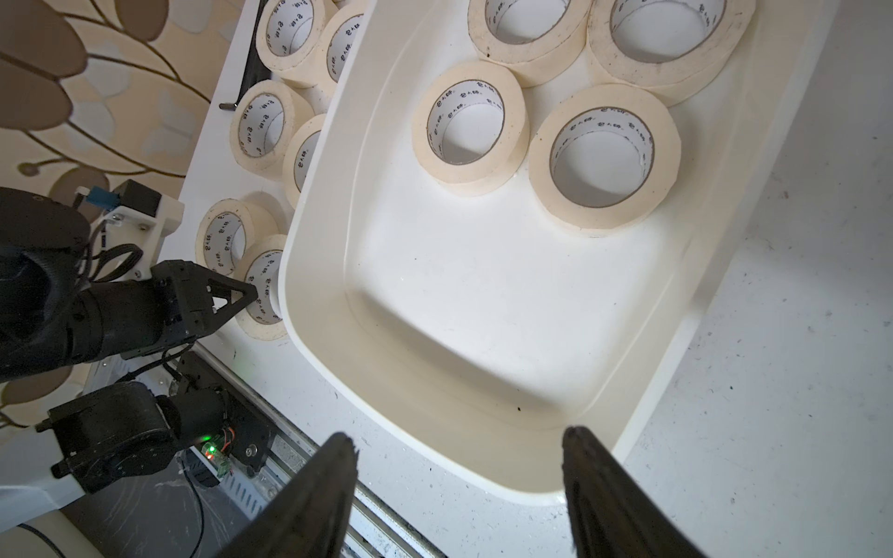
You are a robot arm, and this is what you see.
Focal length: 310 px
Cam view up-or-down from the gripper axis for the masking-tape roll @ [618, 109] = up
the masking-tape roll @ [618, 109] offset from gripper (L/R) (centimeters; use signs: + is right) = +13.3
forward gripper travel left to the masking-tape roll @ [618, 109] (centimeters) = 22.9
